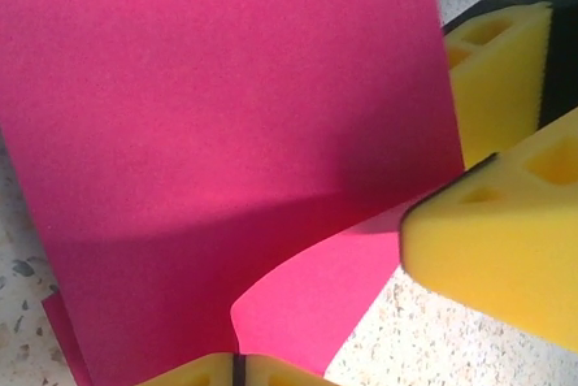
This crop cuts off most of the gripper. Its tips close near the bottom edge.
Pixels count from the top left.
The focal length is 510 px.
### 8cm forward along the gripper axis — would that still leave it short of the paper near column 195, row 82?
no

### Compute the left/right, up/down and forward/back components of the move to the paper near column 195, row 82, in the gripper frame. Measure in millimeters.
It's 10mm left, 45mm up and 40mm forward in the gripper's frame.

